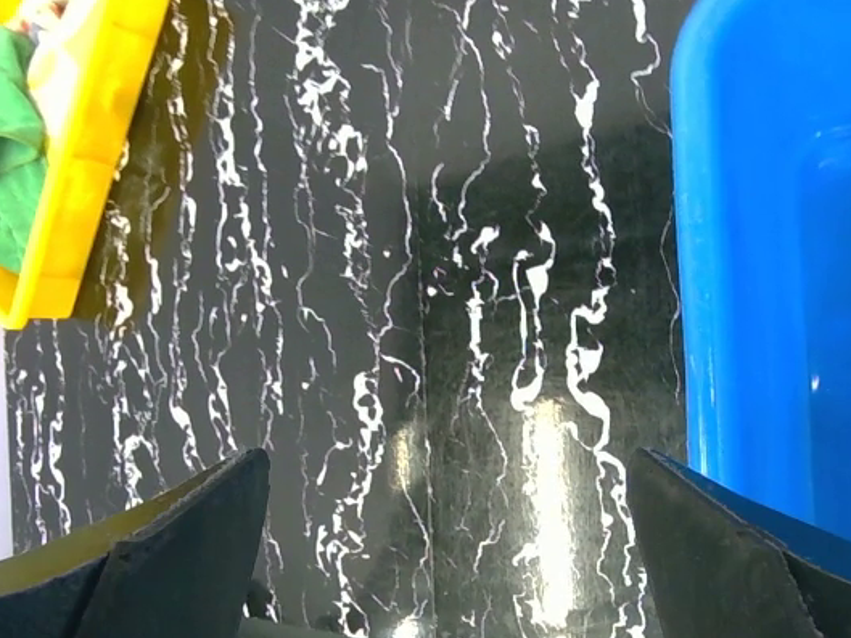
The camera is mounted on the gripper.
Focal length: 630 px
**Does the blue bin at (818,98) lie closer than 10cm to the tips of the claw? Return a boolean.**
false

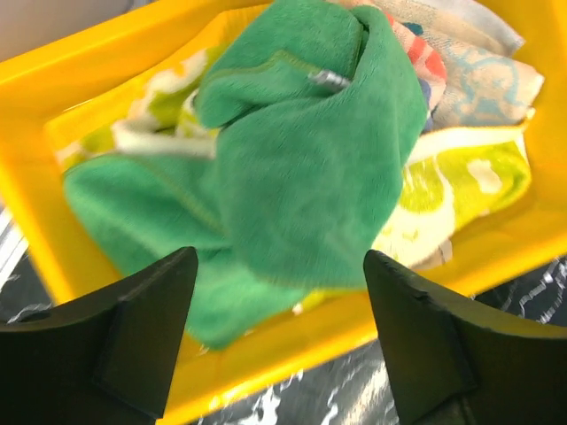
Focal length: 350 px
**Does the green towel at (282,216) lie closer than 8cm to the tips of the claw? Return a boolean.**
true

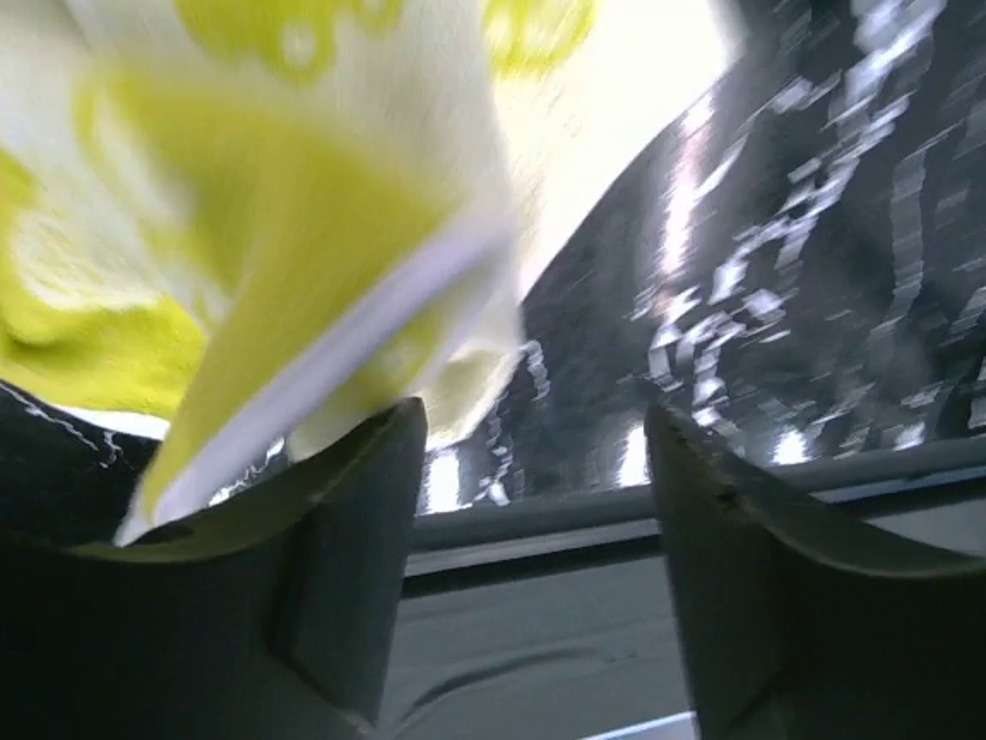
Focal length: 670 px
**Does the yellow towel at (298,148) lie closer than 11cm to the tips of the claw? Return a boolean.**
true

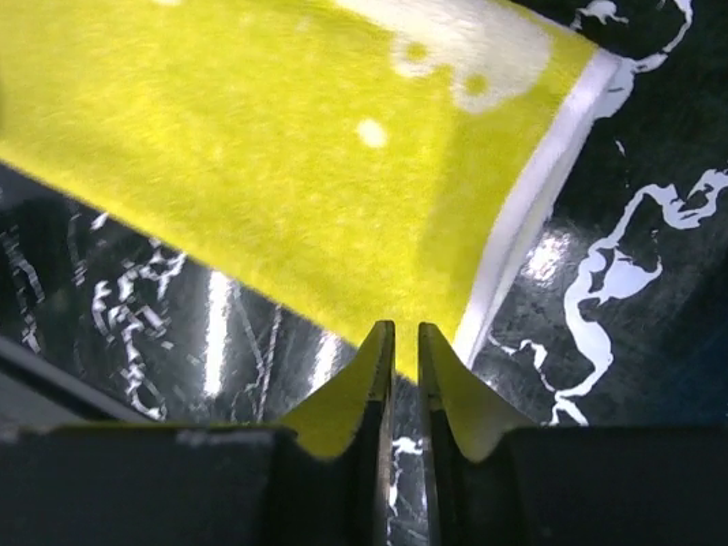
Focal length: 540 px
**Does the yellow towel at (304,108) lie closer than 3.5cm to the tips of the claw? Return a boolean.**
false

